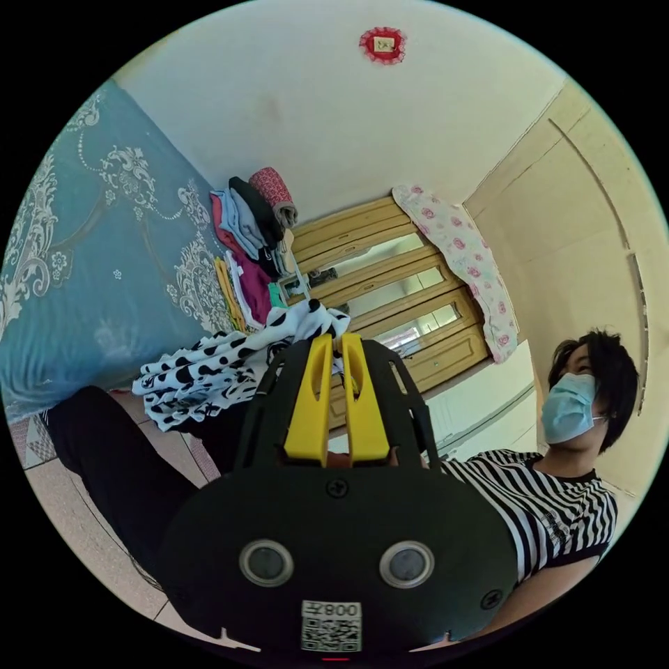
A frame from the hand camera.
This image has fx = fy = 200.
nearer of the point at (262,225) and the point at (431,350): The point at (262,225)
sensor-to-wooden cabinet located at (390,293) distance: 1.96 m
estimated depth of the point at (447,188): 2.01 m
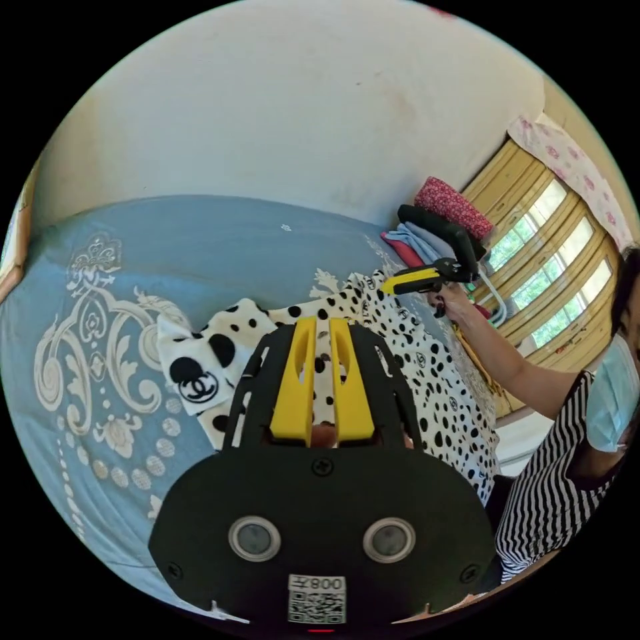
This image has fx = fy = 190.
nearer of the point at (260,408) and the white polka-dot shirt located at (427,373): The point at (260,408)
sensor-to-point at (278,466) distance: 0.05 m
estimated depth of the point at (247,261): 0.33 m
